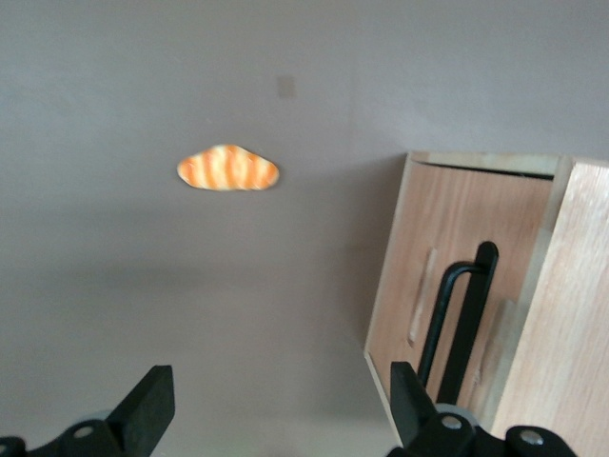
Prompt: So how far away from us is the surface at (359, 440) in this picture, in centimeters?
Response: Its depth is about 66.3cm.

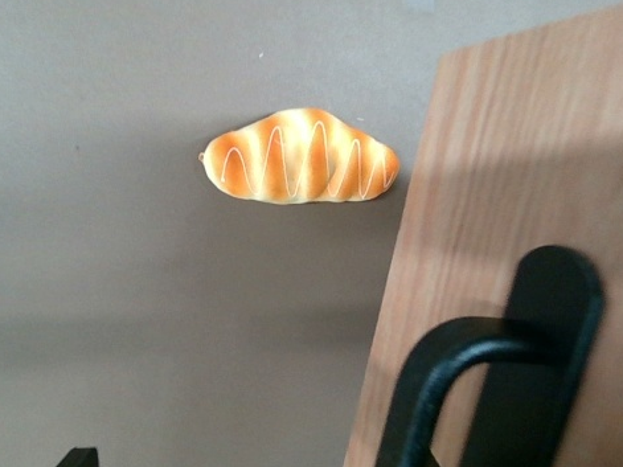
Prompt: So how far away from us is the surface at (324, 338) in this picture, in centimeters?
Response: Its depth is about 40.2cm.

